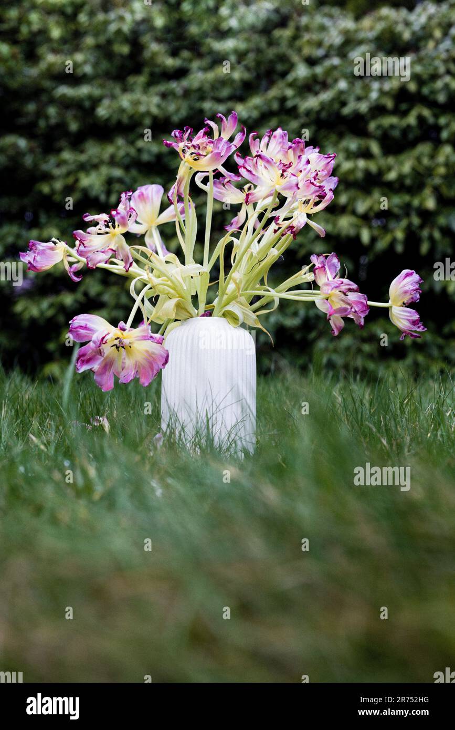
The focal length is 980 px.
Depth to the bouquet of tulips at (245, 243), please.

51.7 in

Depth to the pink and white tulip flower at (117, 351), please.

47.0 in

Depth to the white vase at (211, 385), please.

49.7 in

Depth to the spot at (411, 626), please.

33.3 in

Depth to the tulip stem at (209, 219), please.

53.0 in

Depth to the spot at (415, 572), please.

35.2 in

